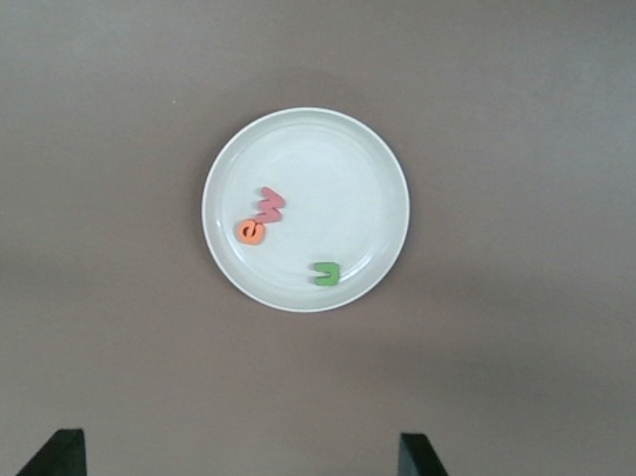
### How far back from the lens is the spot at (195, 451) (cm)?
58.9

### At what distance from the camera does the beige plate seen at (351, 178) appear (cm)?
52.5

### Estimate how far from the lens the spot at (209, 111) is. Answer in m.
0.513

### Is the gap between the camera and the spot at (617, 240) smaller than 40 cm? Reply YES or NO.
NO.

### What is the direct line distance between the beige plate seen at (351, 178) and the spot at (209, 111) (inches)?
6.0

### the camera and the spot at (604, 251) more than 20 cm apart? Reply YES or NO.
YES.

